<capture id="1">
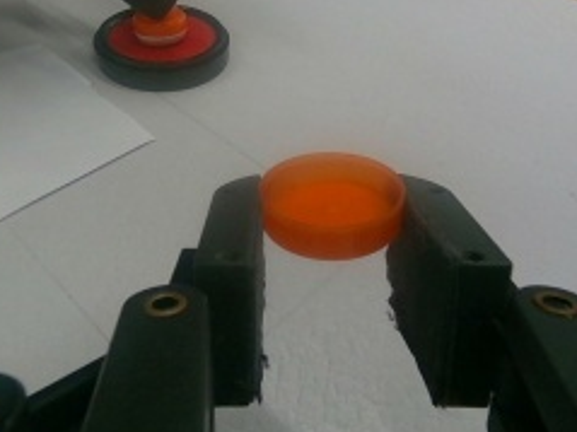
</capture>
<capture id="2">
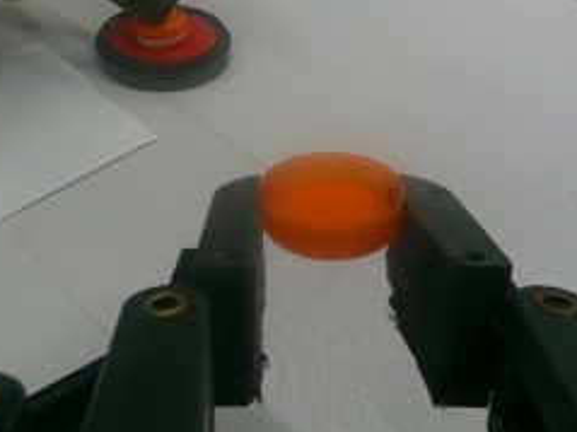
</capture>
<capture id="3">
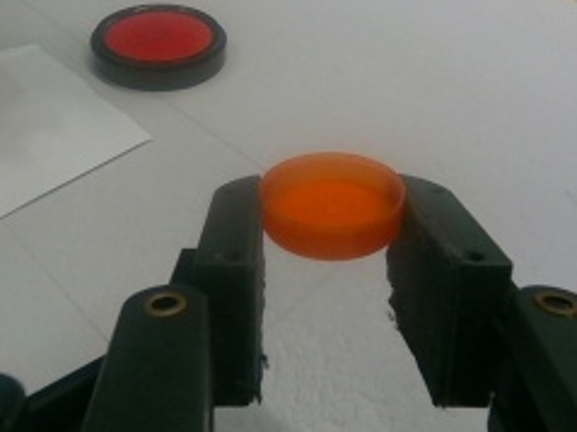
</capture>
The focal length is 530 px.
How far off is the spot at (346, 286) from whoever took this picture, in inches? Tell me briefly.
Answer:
Estimated at 7.2 inches.
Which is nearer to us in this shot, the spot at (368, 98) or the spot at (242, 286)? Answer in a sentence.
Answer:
The spot at (242, 286) is the nearer one.
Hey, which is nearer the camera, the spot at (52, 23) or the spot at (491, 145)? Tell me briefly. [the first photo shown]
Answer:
Should be the spot at (491, 145).
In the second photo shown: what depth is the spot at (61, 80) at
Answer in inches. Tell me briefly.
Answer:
Maybe 9.9 inches.
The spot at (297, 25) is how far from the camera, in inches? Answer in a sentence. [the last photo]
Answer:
It's 12.3 inches away.
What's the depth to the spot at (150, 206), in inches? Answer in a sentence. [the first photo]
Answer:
That's 7.9 inches.
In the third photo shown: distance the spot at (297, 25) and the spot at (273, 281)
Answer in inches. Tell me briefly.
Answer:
Estimated: 7.4 inches.
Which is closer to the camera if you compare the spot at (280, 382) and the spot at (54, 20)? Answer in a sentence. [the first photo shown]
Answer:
The spot at (280, 382) is closer.
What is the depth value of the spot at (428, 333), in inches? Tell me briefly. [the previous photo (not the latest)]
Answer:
3.2 inches, roughly.
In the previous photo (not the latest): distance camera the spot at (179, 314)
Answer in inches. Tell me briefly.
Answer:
2.6 inches or so.
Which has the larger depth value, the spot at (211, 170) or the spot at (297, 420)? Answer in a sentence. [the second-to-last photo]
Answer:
My answer is the spot at (211, 170).
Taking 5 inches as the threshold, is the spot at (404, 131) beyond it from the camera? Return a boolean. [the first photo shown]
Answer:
true
